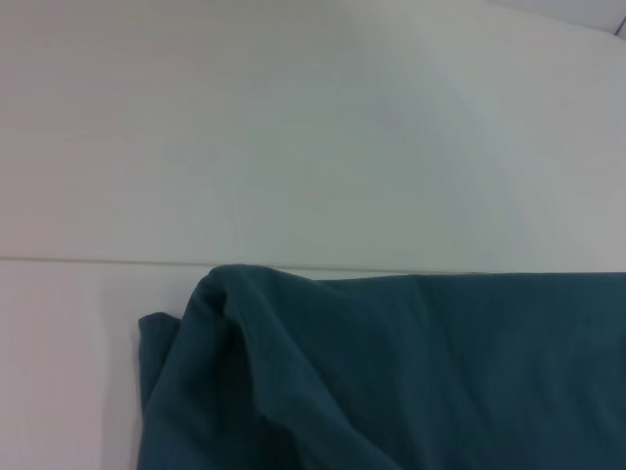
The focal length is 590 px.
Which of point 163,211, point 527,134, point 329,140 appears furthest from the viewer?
point 527,134

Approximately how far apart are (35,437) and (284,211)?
198 mm

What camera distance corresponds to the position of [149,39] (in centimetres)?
49.6

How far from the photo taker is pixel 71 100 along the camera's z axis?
15.70 inches

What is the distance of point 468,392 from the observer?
308 mm

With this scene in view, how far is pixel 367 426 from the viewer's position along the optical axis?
270 millimetres

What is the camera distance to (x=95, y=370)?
25.9cm

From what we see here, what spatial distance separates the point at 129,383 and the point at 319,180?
0.207m

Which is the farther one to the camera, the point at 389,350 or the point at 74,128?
the point at 74,128

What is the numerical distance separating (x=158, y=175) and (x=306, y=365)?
0.548 feet

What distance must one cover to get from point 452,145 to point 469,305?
8.21 inches

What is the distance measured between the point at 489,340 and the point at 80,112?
0.293 m

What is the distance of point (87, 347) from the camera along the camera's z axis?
0.266 meters

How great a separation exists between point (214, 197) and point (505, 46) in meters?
0.568

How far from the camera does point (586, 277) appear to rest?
428mm

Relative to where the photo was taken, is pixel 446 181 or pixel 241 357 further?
pixel 446 181

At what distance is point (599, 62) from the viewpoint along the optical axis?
34.17 inches

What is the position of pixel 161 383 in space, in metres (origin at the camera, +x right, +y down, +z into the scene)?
(-0.061, 0.061, 0.252)

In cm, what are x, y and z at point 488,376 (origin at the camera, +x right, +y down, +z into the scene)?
(9.7, 7.4, 32.2)

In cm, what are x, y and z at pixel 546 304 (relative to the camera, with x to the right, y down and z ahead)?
(15.5, 4.2, 38.8)

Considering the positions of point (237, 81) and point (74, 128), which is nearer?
point (74, 128)

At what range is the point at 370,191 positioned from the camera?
429mm

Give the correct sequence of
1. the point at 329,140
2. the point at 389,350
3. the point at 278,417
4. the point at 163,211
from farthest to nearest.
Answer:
the point at 329,140, the point at 163,211, the point at 389,350, the point at 278,417
